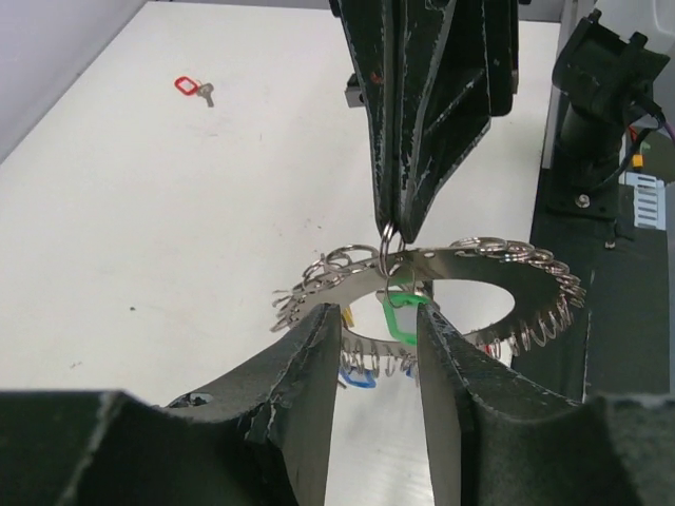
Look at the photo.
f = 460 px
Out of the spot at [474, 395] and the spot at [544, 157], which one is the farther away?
the spot at [544, 157]

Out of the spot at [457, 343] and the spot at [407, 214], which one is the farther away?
the spot at [407, 214]

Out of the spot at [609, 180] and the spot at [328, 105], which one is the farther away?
the spot at [328, 105]

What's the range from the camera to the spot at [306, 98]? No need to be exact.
611 mm

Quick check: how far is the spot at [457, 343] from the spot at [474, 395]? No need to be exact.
32 mm

